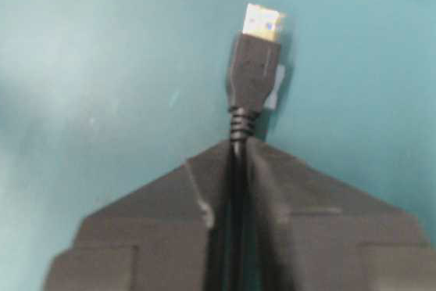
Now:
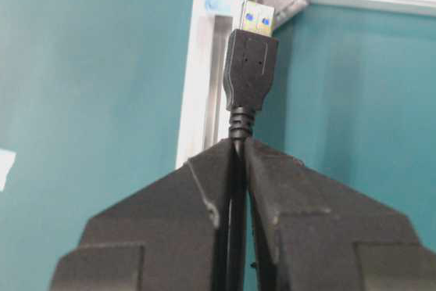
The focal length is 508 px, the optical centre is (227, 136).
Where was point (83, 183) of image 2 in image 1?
[356, 58]
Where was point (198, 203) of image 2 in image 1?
on the gripper
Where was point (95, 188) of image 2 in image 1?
[374, 63]
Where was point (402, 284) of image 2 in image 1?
on the gripper
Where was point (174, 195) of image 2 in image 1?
on the gripper
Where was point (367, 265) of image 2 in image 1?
on the gripper
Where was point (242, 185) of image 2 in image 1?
moved
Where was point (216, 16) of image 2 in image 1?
out of view
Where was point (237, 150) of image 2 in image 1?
moved
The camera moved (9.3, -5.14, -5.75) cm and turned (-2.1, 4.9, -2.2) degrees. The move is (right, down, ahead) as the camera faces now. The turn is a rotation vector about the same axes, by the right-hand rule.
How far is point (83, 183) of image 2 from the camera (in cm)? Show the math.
Match in image 1: (356, 58)
Lens distortion: small
Without the rotation = (356, 58) rotated by (2.1, -4.9, 2.2) degrees = (314, 45)
Disparity in x = 314 − 83 = 231 px
Pixels from centre = 314 − 227 = 87 px
Depth = (focal length × move right − pixels from centre × move ahead) / disparity = (508 × 9.3 − 87 × (-5.75)) / 231 = (4724.4 − (-500.25)) / 231 = 5224.65 / 231 = 22.6 cm
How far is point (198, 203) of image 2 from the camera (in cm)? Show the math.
Match in image 1: it moves with the camera, so can't triangulate
Estimated depth ≈ 9.8 cm
